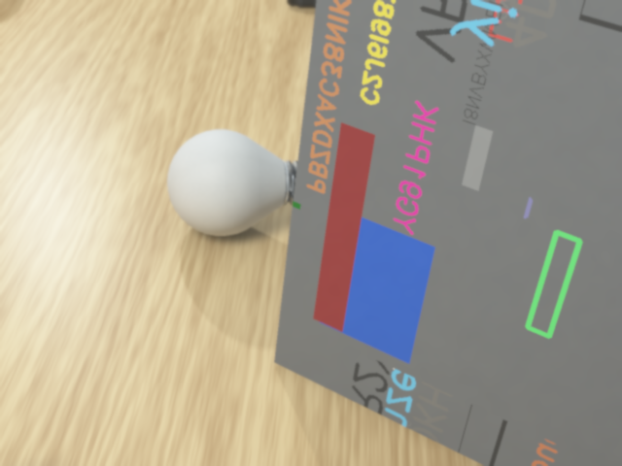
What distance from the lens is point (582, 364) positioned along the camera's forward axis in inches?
7.73

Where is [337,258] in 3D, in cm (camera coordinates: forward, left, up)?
(21.8, -0.6, -0.6)

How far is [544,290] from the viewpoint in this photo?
7.61 inches

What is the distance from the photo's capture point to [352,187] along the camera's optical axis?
0.207 meters

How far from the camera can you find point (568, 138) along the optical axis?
17.6 cm

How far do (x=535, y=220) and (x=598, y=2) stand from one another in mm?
45

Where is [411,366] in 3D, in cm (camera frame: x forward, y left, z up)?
(22.1, -2.3, -3.1)

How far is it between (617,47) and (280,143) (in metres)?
0.189

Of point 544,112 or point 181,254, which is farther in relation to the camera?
point 181,254

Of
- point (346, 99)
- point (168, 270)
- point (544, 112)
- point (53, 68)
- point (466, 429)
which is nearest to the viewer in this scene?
point (544, 112)

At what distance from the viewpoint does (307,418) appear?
0.230 metres

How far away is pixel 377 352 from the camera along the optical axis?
22.4 cm

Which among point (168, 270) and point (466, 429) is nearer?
point (466, 429)

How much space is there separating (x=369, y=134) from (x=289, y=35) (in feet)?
0.778

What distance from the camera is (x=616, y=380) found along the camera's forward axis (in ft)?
0.636

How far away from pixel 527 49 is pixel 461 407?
86 mm

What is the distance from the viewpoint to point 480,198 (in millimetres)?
191

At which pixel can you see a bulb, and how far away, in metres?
[227, 183], 0.270 metres
